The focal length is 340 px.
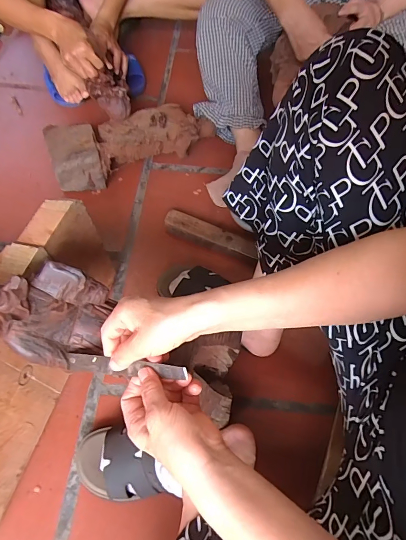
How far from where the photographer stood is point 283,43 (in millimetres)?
771

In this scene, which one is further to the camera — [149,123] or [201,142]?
[201,142]

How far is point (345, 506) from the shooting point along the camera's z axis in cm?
33.2

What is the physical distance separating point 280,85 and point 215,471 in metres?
0.794

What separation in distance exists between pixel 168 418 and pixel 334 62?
370 millimetres

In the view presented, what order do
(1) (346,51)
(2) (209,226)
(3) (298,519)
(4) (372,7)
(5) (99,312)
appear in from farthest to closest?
1. (4) (372,7)
2. (2) (209,226)
3. (5) (99,312)
4. (1) (346,51)
5. (3) (298,519)

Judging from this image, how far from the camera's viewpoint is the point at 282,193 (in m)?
0.399

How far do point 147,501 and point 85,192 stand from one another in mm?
587

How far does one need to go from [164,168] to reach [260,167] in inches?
16.15

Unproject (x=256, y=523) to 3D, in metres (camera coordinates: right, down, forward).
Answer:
(0.040, 0.191, 0.266)

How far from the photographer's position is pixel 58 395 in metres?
0.541

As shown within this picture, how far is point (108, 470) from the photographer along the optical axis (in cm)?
46.2

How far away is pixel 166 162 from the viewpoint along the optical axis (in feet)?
2.684

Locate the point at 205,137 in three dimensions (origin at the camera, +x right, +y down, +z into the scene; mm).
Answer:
(7, -326, 829)

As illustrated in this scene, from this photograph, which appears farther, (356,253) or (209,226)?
(209,226)

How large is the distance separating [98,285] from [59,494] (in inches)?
12.73

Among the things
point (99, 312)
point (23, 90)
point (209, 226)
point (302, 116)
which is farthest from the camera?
point (23, 90)

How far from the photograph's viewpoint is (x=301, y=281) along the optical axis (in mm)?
314

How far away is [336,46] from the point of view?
0.326 metres

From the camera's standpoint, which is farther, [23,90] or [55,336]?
[23,90]

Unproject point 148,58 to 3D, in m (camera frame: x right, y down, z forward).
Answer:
(-0.196, -0.768, 1.216)

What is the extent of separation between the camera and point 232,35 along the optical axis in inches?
30.06

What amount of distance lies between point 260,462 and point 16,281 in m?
0.426
